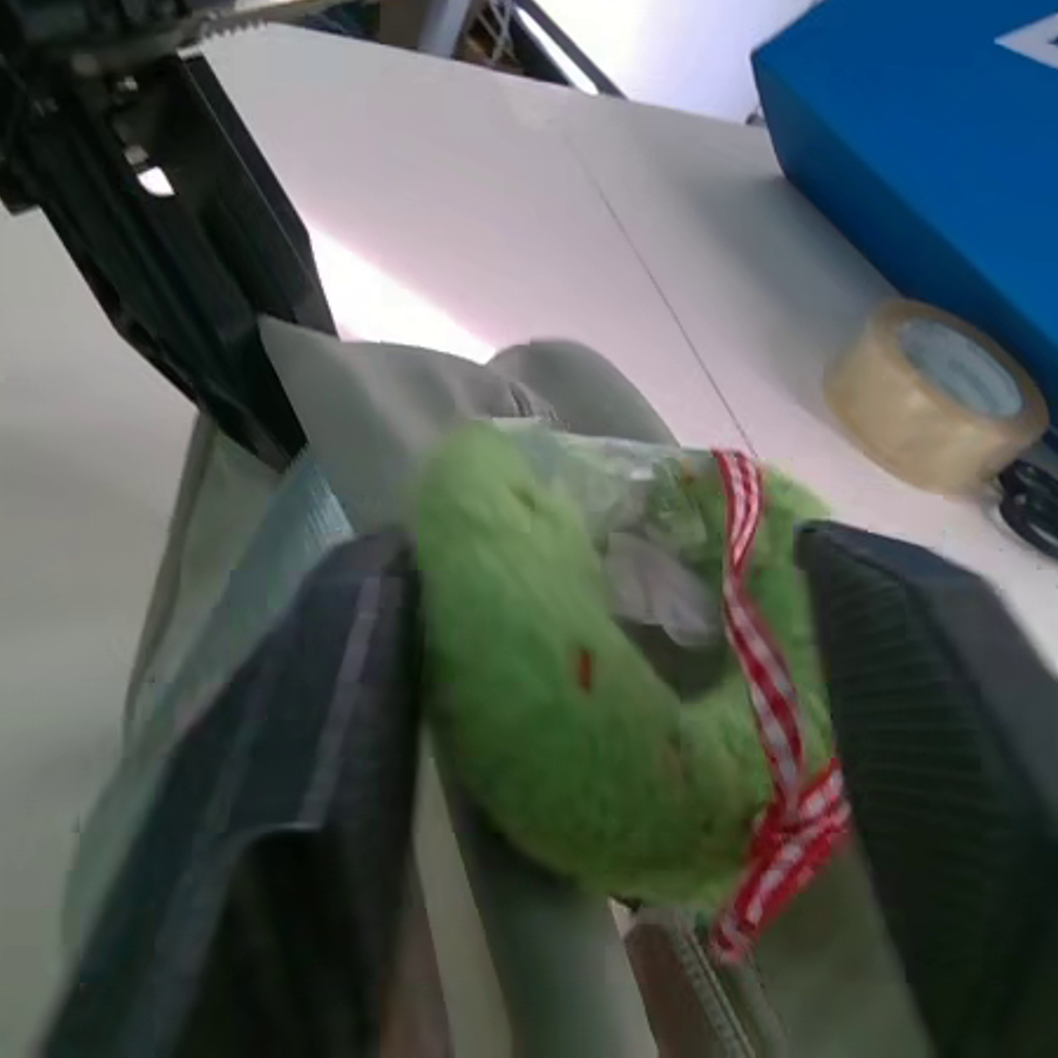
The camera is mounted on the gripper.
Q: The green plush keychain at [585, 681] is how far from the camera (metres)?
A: 0.088
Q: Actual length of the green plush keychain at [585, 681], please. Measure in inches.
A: 2.1
